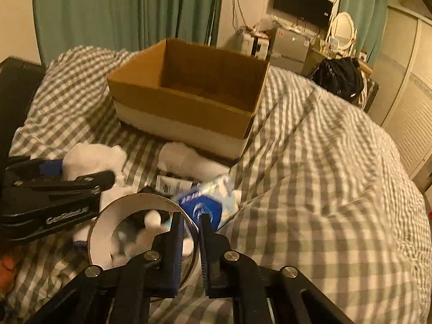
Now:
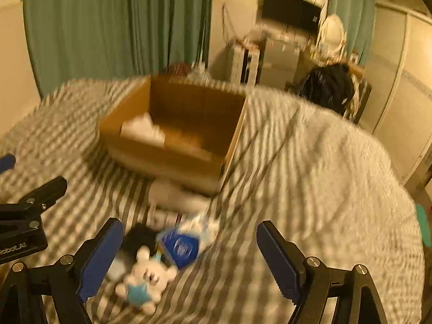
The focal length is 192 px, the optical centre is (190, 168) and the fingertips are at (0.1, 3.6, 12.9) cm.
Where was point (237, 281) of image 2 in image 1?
[282, 251]
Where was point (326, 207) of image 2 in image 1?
[357, 178]
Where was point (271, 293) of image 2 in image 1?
[327, 263]
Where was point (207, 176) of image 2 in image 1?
[230, 136]
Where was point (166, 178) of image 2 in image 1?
[179, 142]
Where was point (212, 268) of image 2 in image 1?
[243, 237]
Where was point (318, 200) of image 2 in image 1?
[349, 169]
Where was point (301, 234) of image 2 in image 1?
[340, 199]
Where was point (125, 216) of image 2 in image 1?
[130, 182]
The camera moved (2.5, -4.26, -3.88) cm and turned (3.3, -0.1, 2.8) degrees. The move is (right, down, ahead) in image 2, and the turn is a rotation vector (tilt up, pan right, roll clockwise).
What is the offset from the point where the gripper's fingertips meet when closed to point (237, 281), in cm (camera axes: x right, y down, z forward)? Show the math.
Match in image 1: (282, 251)
Lens distortion: too large to triangulate
Depth: about 15.3 cm
Right of the camera: about 4.4 cm
Down from the camera: about 10.6 cm
Offset = (right, down, depth) - fingertips = (4.4, 10.6, 15.3) - (0.1, 3.6, 12.9) = (4.3, 7.0, 2.4) cm
Between the fingers? no
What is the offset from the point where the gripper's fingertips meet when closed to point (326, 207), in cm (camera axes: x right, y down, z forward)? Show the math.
Match in image 1: (357, 178)
Lens distortion: too large to triangulate
Depth: about 21.0 cm
Right of the camera: about 18.6 cm
Down from the camera: about 5.4 cm
Offset = (right, down, depth) - fingertips = (18.6, 5.4, 21.0) - (0.1, 3.6, 12.9) = (18.5, 1.8, 8.1) cm
Between the fingers? no
